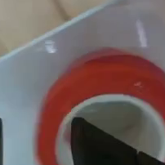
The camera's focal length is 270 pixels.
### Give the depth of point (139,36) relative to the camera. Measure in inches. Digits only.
6.2

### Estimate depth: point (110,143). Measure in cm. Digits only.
8.9

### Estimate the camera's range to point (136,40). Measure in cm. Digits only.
15.9

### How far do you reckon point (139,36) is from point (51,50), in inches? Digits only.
1.9

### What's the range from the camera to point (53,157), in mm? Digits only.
111

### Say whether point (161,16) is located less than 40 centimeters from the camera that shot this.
Yep.

